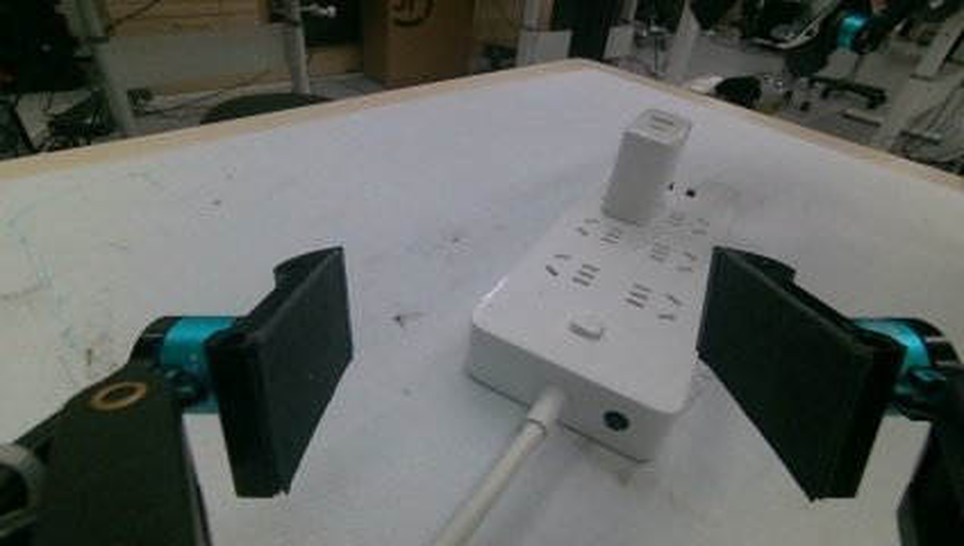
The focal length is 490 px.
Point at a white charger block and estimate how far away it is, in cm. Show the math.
Location: (658, 130)
Opposite edges: (625, 221), (663, 112)
Span in pixels = √((663 - 625)² + (221 - 112)²) = 115 px
Physical span ≈ 6.2 cm
Depth = focal length · physical span / span in pixels = 490 · 6.2 / 115 = 26.4 cm
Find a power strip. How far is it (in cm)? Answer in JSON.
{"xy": [587, 321], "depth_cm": 19.5}
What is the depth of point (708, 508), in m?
0.17
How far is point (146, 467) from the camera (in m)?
0.05
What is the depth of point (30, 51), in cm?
213.8
